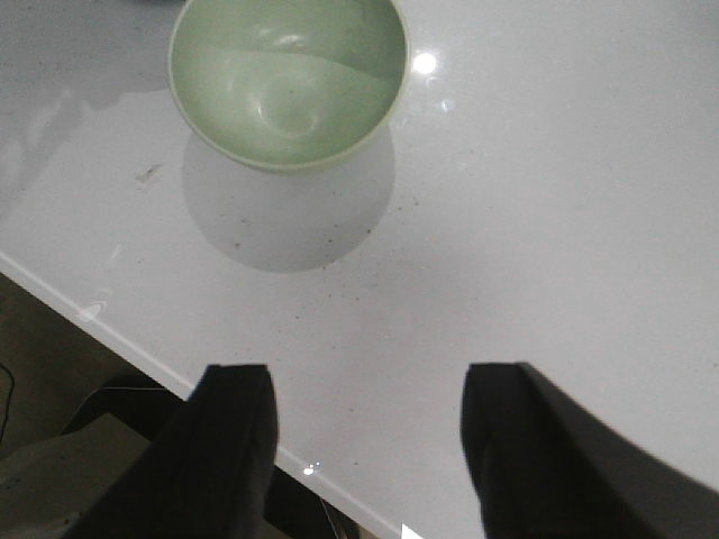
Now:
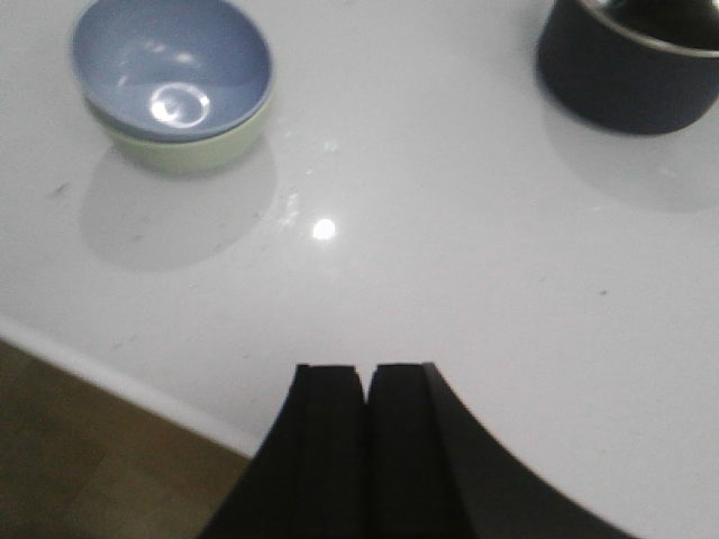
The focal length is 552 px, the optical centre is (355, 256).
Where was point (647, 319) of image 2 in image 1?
out of view
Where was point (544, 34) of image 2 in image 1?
out of view
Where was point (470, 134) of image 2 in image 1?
[657, 138]
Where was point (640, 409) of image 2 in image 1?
out of view
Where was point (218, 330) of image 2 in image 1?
[317, 379]
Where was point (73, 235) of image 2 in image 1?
[167, 237]
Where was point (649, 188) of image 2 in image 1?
out of view
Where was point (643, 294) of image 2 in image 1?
out of view
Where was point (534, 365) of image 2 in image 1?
hidden
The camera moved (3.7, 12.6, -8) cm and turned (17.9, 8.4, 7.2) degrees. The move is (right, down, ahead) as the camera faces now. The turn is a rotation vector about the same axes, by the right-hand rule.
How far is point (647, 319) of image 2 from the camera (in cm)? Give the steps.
Match in image 1: out of view, so can't triangulate
Depth by eye ≈ 38.9 cm
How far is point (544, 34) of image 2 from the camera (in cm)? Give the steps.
Match in image 1: out of view, so can't triangulate
Depth by eye ≈ 49.1 cm
